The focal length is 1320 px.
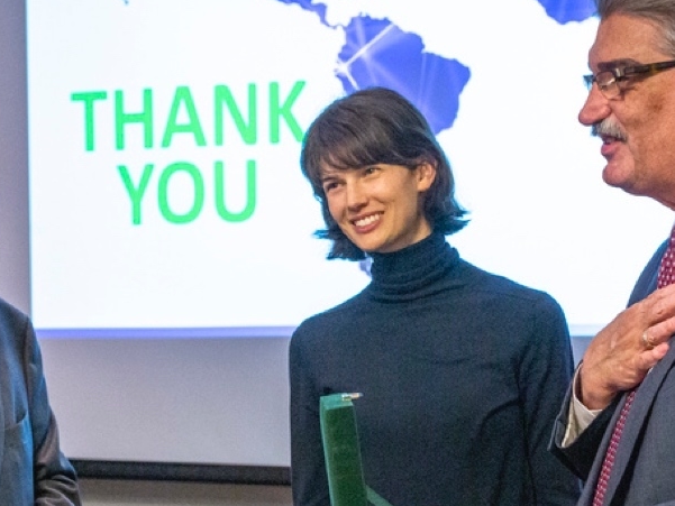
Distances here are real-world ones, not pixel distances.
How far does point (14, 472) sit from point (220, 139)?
1.24m

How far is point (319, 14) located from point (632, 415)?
5.85ft

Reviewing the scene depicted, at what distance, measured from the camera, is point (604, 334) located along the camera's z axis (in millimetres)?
1706

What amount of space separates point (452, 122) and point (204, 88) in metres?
0.62

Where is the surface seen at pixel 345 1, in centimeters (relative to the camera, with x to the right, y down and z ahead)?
(2, -59, 312)

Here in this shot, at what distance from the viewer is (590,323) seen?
292 centimetres

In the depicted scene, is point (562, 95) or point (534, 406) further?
point (562, 95)

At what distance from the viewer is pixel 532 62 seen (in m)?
2.99

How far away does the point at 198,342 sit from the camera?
3236 millimetres

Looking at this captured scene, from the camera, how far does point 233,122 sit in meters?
3.18

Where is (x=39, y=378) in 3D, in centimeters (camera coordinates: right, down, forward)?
(-53, 22, 232)

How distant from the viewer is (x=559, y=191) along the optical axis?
2960mm

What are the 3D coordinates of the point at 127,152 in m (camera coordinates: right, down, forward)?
(-0.52, -0.25, 3.27)

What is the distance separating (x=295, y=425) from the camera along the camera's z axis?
2.14 metres

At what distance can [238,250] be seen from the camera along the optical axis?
3.18 metres

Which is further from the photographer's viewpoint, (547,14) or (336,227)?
(547,14)

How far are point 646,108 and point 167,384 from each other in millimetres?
1866

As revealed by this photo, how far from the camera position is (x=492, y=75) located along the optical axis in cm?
302

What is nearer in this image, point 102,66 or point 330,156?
point 330,156

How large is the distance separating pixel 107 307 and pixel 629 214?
50.8 inches

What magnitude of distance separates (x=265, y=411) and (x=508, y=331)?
1.27 m
